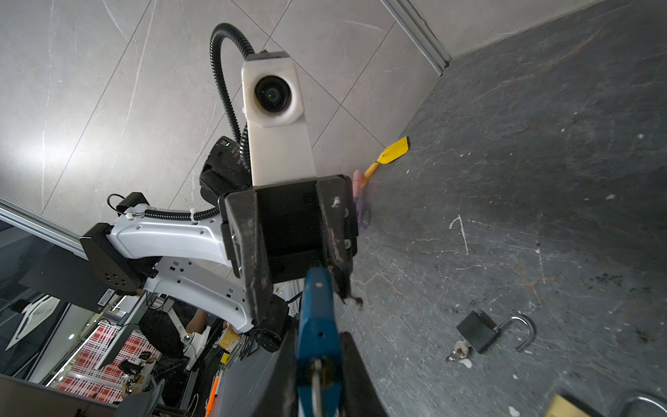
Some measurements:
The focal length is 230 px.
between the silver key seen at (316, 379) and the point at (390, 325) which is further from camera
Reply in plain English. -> Probably the point at (390, 325).
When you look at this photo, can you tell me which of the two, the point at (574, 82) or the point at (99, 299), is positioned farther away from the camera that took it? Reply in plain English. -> It would be the point at (99, 299).
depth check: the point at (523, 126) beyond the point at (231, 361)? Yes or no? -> no
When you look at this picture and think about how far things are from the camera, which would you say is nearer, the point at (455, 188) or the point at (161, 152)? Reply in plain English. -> The point at (455, 188) is closest.
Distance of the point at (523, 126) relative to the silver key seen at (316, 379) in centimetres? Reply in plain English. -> Somewhere around 45.9cm.
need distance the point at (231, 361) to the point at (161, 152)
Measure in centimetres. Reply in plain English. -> Best guess: 68.5cm.
